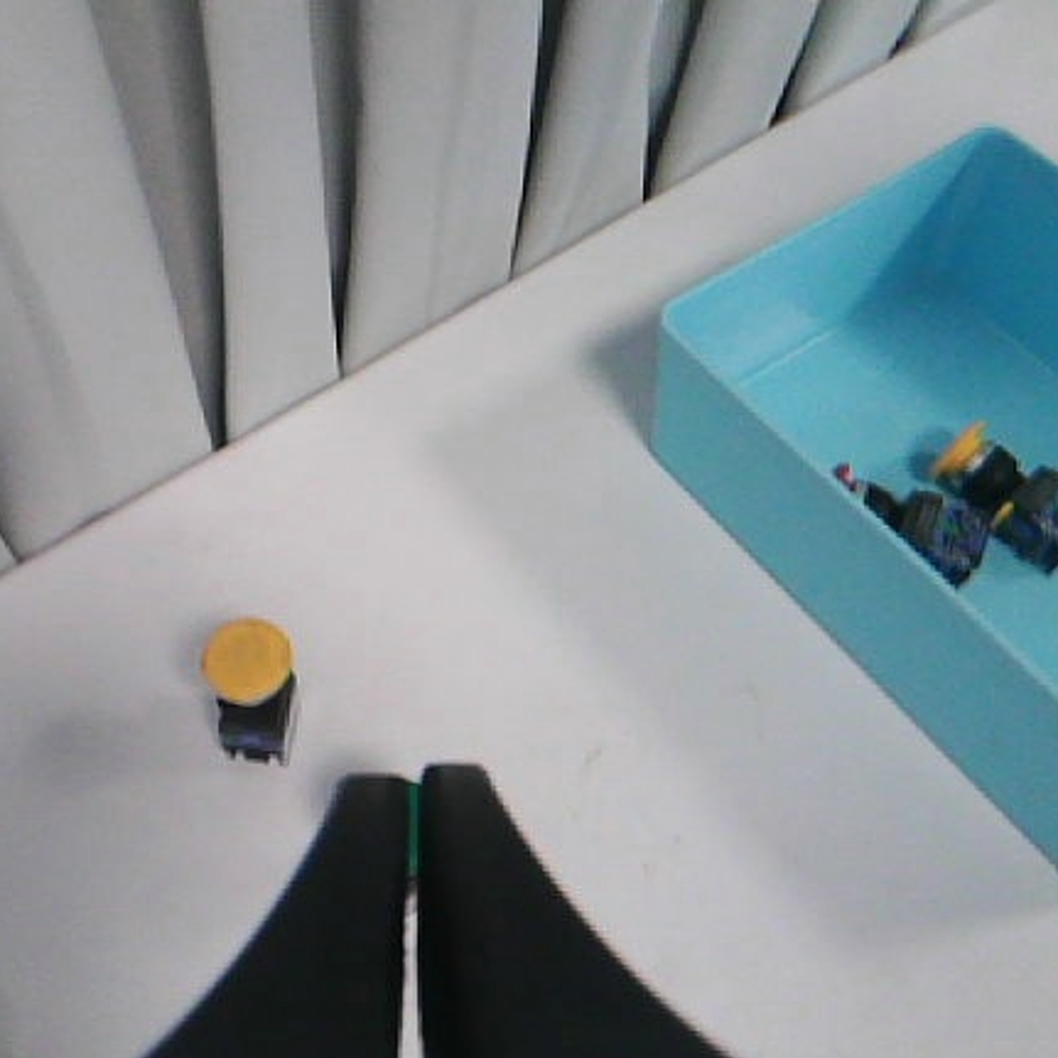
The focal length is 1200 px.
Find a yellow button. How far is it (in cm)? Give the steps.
Location: (251, 649)
Edge pixels: (202, 662), (290, 662)
Size in pixels = 290 - 202 = 88 px
Actual size: about 3.6 cm
Distance from the camera = focal length * actual size / size in pixels = 1200 * 3.6 / 88 = 49.1 cm
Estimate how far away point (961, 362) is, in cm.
68.0
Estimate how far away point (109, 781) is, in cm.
55.2
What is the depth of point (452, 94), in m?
0.54
